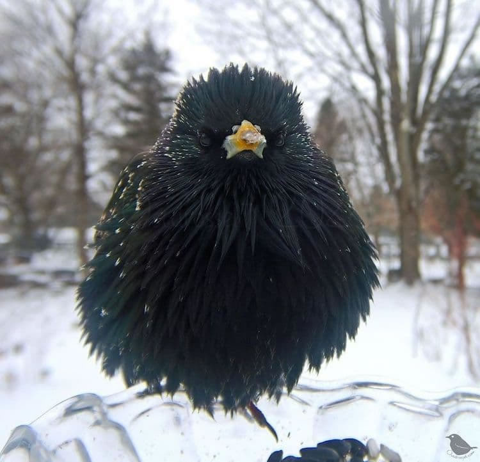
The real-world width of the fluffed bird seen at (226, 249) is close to 0.099 m.
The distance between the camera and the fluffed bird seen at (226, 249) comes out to 0.218 m.
